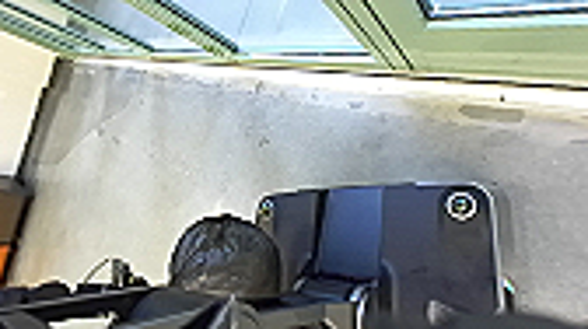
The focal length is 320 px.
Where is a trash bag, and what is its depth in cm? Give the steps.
Pixel: (225, 257)
Opposite edges: (173, 255), (278, 255)
Span in pixels = 278 - 173 = 105 px
Actual span ≈ 21.1 cm
Depth = focal length × actual span / span in pixels = 320 × 21.1 / 105 = 64.3 cm
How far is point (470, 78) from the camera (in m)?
0.92
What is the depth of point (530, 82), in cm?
83.0
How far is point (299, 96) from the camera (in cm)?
131.4
